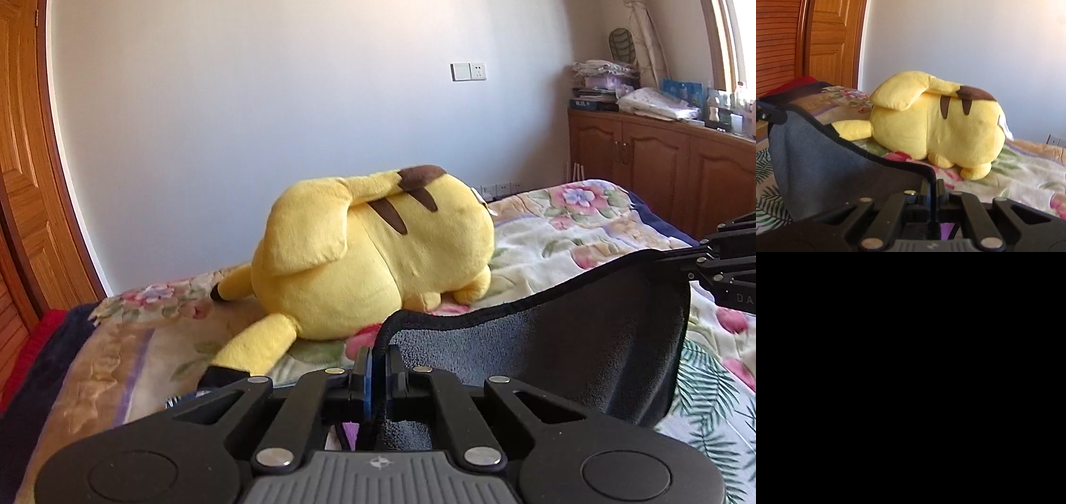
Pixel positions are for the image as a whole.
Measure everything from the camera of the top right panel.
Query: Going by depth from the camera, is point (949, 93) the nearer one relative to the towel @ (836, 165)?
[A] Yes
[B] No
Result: [B] No
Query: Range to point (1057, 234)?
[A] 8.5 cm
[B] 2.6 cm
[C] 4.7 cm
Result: [C] 4.7 cm
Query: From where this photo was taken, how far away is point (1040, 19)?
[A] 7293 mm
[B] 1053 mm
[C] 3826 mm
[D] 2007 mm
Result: [B] 1053 mm
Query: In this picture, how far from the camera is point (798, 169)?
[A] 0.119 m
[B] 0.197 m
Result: [B] 0.197 m
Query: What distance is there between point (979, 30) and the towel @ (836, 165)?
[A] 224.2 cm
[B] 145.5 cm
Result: [B] 145.5 cm
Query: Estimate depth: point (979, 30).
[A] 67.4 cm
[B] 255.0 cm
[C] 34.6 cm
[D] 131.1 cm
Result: [D] 131.1 cm
